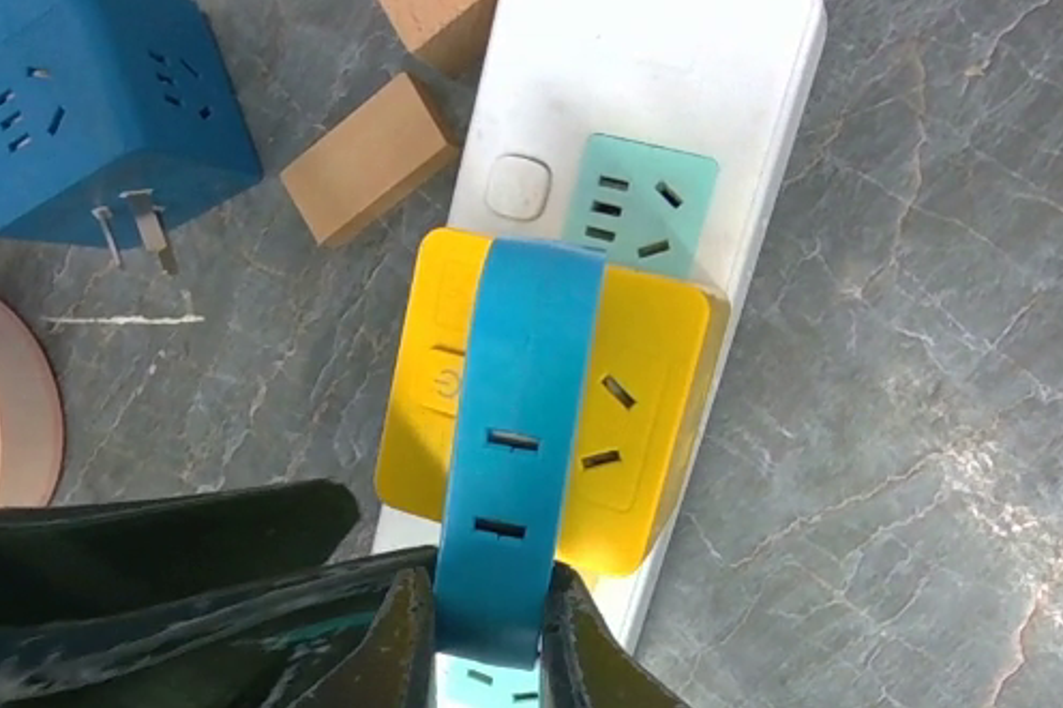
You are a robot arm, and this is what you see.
[request] From the camera's view, which side of the blue cube adapter seen at (545, 277) should I push, left or right, to slide it away from the blue plug adapter seen at (78, 67)?
[reply] left
[request] Which is horizontally closer to the image's right edge, the blue cube adapter seen at (545, 277) or the blue plug adapter seen at (78, 67)?
[reply] the blue cube adapter
[request] Which wording, closer to or farther from, turns 'the blue plug adapter seen at (78, 67) is ___ the lens than the blue cube adapter seen at (545, 277)' into a correct statement?
[reply] farther from
